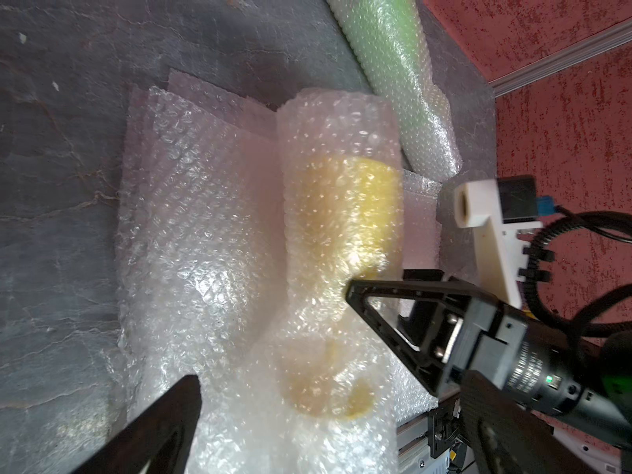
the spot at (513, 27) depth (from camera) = 58 centimeters
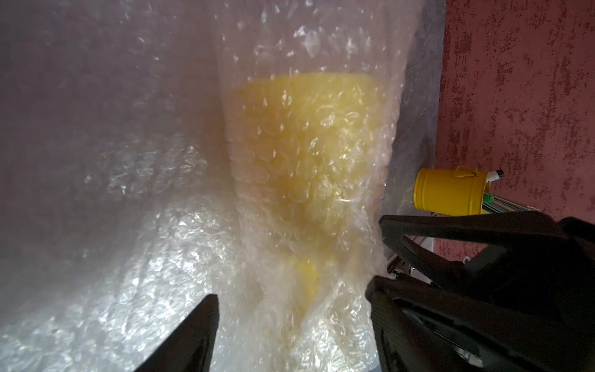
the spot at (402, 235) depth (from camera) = 12 centimeters
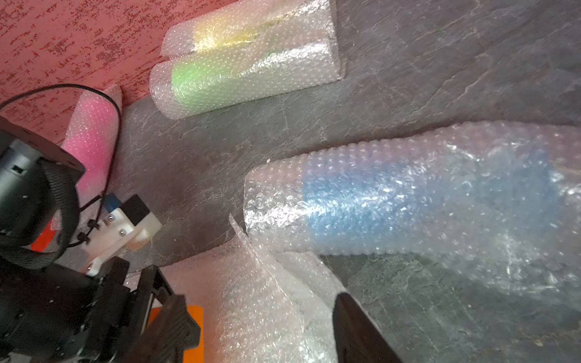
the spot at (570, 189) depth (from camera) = 20 centimeters
